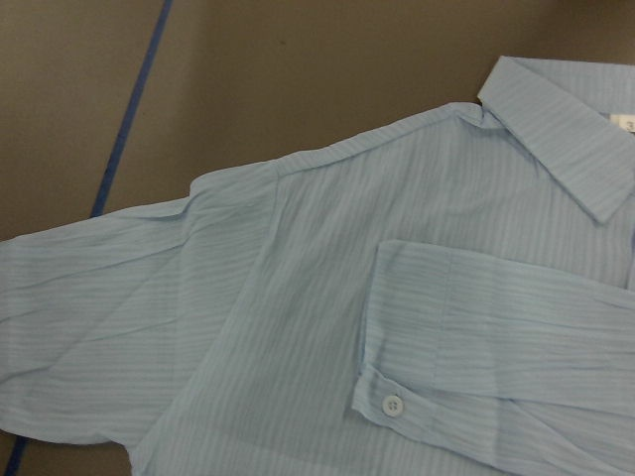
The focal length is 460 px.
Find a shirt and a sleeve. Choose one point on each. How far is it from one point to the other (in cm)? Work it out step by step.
Shirt: at (400, 299), depth ≈ 29.8 cm
Sleeve: at (117, 299), depth ≈ 33.8 cm
Gap in the image plane ≈ 20.1 cm
Depth gap = 33.8 − 29.8 = 4.0 cm
Distance = √(gap in the image plane² + depth gap²) = √(20.1² + 4.0²) = 20.5 cm
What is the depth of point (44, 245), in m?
0.36
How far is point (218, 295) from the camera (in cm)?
32.3
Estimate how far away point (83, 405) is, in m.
0.32
